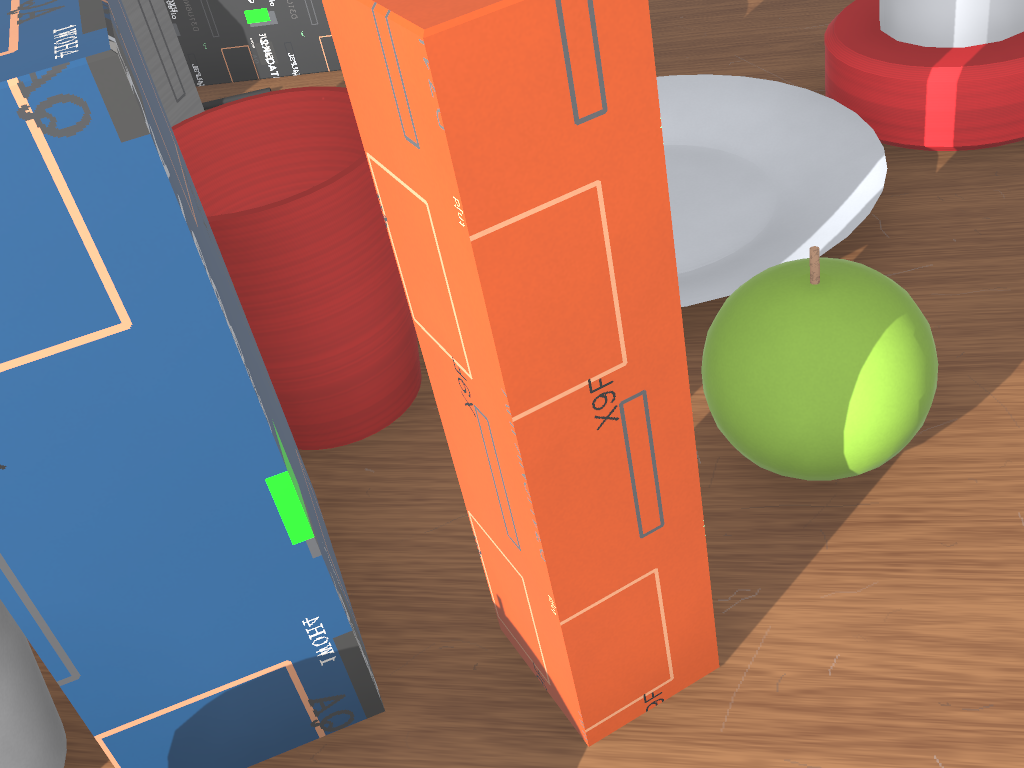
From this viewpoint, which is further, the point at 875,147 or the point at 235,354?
the point at 875,147

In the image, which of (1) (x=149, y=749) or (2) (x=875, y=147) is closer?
(1) (x=149, y=749)

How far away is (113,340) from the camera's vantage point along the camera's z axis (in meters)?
0.204

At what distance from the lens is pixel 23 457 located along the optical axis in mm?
210

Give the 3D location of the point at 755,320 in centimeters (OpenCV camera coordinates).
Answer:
(6.3, -1.6, 29.3)

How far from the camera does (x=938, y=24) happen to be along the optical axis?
0.435 metres

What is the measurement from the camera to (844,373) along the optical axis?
280mm

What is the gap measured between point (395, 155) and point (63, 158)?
54 millimetres

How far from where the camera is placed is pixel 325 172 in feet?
1.239

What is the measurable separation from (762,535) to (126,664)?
6.46 inches

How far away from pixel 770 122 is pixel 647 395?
0.935ft

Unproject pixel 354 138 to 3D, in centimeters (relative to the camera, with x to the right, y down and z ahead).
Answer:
(-5.1, -7.9, 36.4)

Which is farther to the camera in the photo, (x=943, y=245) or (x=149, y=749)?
(x=943, y=245)

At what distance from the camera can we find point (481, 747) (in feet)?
0.883

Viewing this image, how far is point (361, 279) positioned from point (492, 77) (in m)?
0.171

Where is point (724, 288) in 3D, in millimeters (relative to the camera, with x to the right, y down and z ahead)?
(70, -31, 371)

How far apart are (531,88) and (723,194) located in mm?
284

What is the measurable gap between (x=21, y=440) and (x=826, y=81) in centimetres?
37.8

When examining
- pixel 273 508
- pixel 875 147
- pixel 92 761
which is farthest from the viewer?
pixel 875 147

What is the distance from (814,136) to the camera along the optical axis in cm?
44.8

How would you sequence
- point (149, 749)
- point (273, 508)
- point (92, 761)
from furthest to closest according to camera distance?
1. point (92, 761)
2. point (149, 749)
3. point (273, 508)

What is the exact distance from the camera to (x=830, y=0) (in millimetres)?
585

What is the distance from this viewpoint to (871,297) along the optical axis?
289mm
